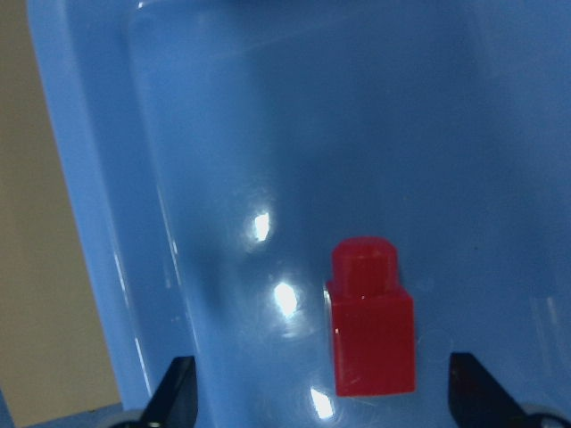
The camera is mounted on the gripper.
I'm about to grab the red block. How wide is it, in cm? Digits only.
3.1
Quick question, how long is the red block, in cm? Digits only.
6.1
